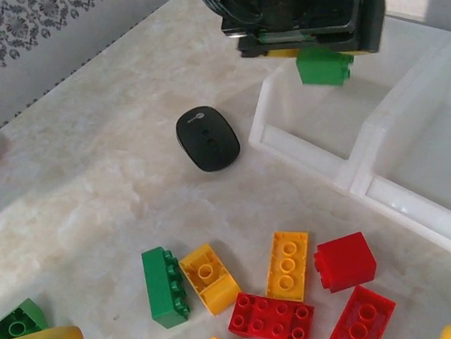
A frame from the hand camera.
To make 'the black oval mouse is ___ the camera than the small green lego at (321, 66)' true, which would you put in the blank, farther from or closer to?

Farther from

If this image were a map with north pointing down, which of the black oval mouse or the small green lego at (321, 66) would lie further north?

The black oval mouse

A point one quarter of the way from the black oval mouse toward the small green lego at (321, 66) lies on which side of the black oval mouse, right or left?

Right

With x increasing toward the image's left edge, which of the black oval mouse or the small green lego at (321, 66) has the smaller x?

The small green lego

